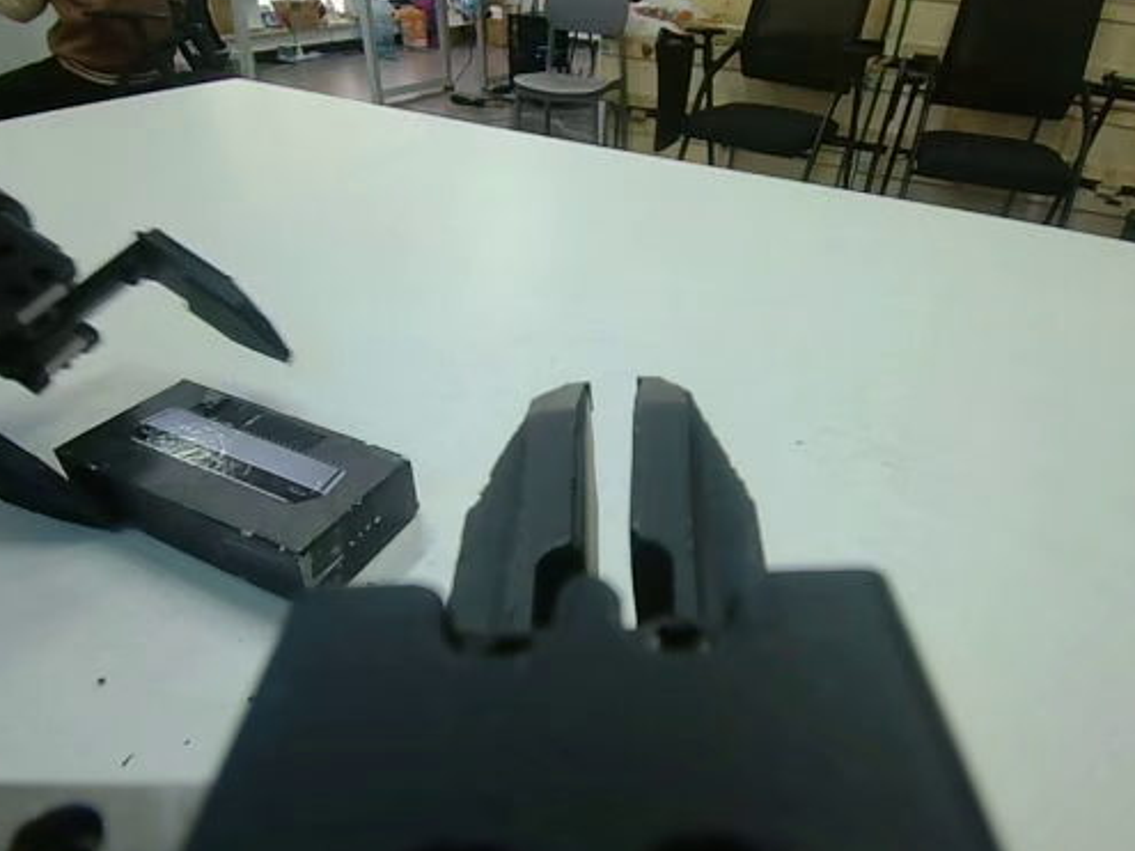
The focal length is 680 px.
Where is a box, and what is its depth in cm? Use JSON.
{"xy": [274, 498], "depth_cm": 22.3}
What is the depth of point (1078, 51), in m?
2.102
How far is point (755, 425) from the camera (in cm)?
32.2
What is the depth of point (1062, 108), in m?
2.166
